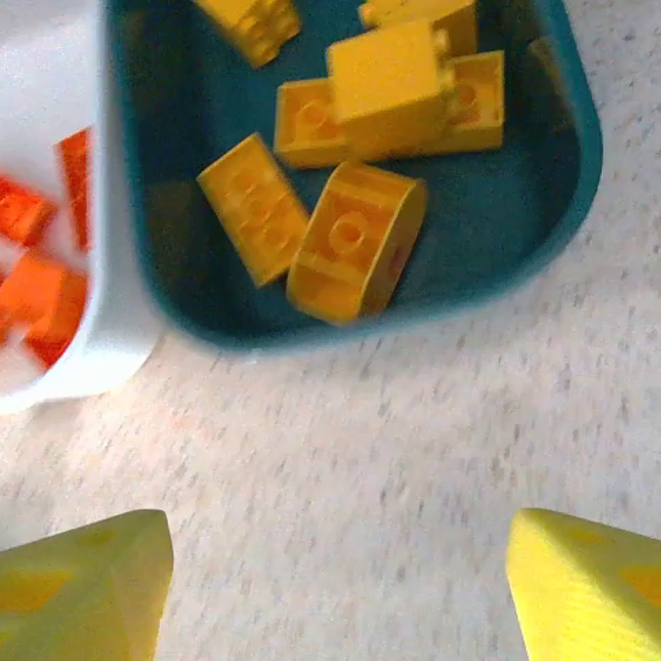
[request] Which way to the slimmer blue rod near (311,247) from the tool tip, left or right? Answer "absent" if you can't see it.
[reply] absent
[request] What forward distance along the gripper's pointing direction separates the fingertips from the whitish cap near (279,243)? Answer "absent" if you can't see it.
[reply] absent
